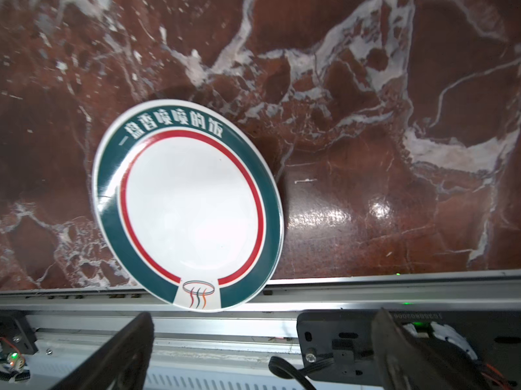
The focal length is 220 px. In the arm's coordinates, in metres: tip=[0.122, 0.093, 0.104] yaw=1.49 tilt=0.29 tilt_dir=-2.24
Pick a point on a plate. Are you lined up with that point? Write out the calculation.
Plate: pixel (187, 203)
Where the gripper would land: (291, 222)
Error right in the image ~ -0.098 m
Error up in the image ~ 0.008 m
Image right, in the arm's axes = (cos(yaw), sin(yaw)) = (cos(1.49), sin(1.49)) = (0.081, 0.997)
Image up, in the arm's axes = (-sin(yaw), cos(yaw)) = (-0.997, 0.081)
Move = error right * image right + error up * image up = -0.098 * (0.081, 0.997) + 0.008 * (-0.997, 0.081) = (-0.016, -0.097) m
New position = tip + move = (0.122, 0.093) + (-0.016, -0.097) = (0.106, -0.004) m
Distance to move = sqrt((-0.016)**2 + (-0.097)**2) = 0.098 m
Lined up (within 0.02 m)? 0.098 >= 0.02, so no
